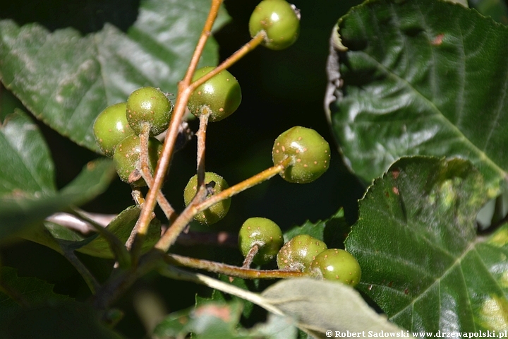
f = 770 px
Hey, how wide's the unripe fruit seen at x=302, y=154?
~1.0 cm.
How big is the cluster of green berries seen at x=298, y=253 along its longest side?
~2.3 cm.
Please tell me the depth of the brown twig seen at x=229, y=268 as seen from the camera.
~12.1 cm.
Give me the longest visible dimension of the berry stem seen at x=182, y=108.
~3.8 cm.
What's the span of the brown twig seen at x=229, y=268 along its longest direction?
~2.2 cm.
